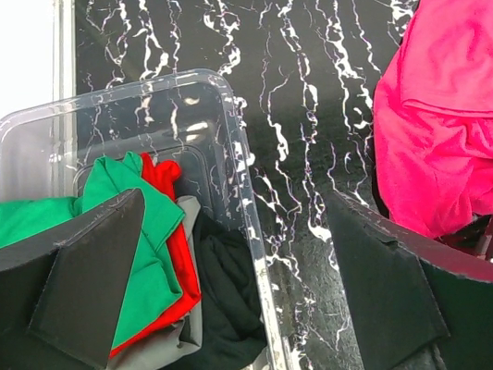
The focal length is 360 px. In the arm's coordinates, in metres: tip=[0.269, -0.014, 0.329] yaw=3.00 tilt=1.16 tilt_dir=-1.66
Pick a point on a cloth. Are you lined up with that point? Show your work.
Cloth: pixel (454, 148)
Spot straight below the gripper: (262, 235)
Gap right in the picture ≈ 0.226 m
Gap up in the picture ≈ 0.103 m
Picture right, in the arm's axes = (cos(yaw), sin(yaw)) = (cos(3.00), sin(3.00)) = (-0.990, 0.141)
Picture up, in the arm's axes = (-sin(yaw), cos(yaw)) = (-0.141, -0.990)
Move = gap right × picture right + gap up × picture up = 0.226 × (-0.990, 0.141) + 0.103 × (-0.141, -0.990) = (-0.238, -0.070) m
New position = tip + move = (0.269, -0.014) + (-0.238, -0.070) = (0.031, -0.084) m
Distance to move = √((-0.238)² + (-0.070)²) = 0.248 m
Lined up (within 0.02 m)? 0.248 ≥ 0.02, so no
